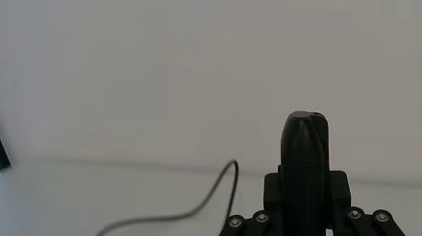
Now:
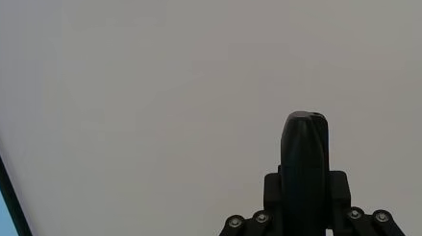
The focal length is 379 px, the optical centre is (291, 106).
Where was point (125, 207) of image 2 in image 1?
[61, 9]
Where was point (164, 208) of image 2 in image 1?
[106, 19]
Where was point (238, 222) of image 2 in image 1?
on the gripper
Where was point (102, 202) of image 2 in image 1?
out of view
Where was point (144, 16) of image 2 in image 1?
out of view
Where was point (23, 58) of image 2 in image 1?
out of view
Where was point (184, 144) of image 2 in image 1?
out of view
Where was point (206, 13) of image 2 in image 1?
out of view
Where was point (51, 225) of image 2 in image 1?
out of view
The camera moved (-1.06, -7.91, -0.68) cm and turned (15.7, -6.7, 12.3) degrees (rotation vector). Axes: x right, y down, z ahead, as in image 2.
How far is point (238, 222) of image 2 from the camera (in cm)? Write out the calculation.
Match in image 1: it moves with the camera, so can't triangulate
Depth ≈ 14.7 cm
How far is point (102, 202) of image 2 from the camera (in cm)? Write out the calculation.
Match in image 1: out of view, so can't triangulate
Depth ≈ 59.6 cm
